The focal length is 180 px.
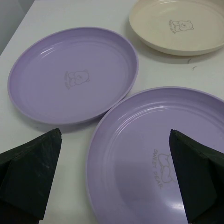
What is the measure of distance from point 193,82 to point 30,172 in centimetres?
24.9

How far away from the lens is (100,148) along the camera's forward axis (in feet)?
0.74

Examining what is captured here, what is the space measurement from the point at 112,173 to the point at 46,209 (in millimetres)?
80

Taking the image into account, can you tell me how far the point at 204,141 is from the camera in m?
0.22

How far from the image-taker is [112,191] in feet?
0.66

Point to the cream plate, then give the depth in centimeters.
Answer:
[185,25], 33.5 centimeters

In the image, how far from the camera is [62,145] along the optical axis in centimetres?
23.9

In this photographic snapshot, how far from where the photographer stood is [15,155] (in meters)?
0.09

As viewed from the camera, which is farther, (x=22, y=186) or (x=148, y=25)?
(x=148, y=25)

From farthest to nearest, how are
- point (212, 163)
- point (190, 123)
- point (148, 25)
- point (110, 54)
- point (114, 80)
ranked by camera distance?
point (148, 25) → point (110, 54) → point (114, 80) → point (190, 123) → point (212, 163)

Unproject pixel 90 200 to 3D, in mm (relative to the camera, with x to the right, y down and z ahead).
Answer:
(-21, 87, 180)

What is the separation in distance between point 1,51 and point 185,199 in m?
0.52

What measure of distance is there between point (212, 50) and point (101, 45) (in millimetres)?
183

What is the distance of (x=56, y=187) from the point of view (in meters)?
0.21

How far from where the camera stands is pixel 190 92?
0.23 metres

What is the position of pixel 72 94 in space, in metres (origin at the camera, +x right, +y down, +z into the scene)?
(-0.059, -0.027, 0.281)

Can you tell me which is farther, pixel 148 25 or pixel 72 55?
pixel 148 25

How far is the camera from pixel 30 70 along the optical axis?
0.31 metres
